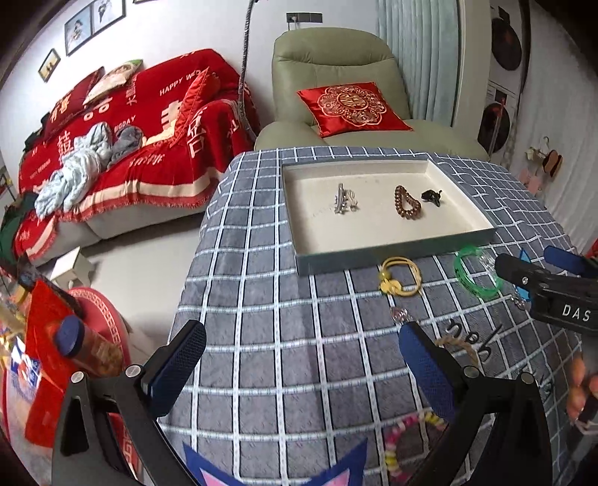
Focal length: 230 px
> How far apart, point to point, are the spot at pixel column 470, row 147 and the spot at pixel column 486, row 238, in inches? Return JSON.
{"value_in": 30.3}
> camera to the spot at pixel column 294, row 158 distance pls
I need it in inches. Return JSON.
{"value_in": 17.9}
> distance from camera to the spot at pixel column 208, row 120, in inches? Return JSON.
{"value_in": 27.6}
